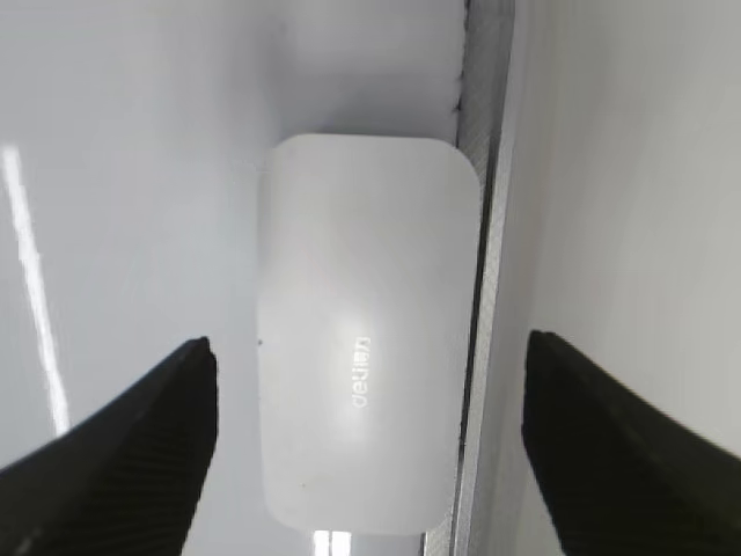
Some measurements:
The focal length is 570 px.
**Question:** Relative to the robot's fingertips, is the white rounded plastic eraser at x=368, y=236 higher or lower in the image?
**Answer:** The white rounded plastic eraser at x=368, y=236 is higher in the image.

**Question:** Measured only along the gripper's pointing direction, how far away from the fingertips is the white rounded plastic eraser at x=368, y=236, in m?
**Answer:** About 0.048 m along the axis.

